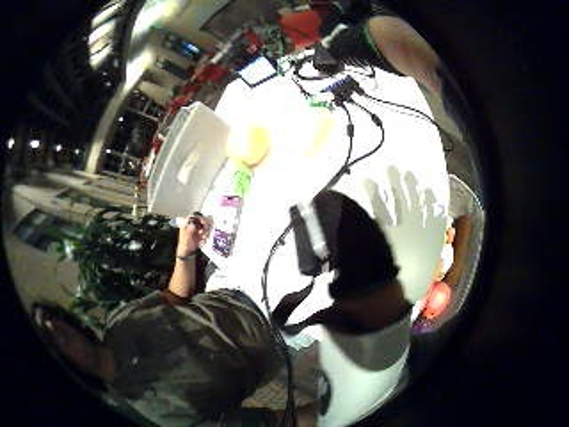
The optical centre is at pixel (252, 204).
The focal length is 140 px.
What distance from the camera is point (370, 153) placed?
0.511 feet
